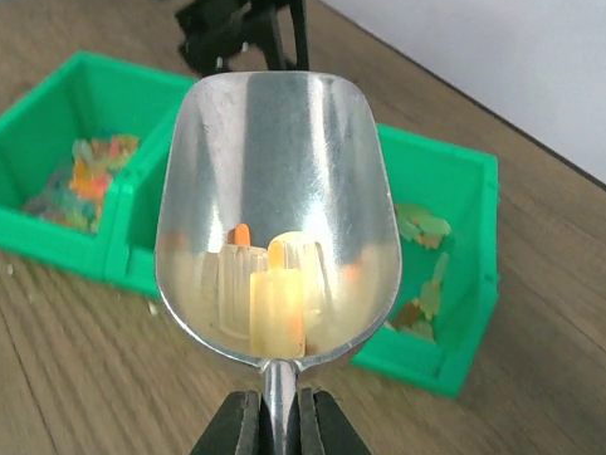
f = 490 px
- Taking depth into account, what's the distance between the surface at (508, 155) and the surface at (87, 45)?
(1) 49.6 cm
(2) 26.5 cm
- (1)
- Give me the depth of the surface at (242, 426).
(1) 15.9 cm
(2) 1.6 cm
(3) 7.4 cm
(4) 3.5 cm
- (3)
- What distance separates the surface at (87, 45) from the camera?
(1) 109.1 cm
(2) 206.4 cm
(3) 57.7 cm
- (3)
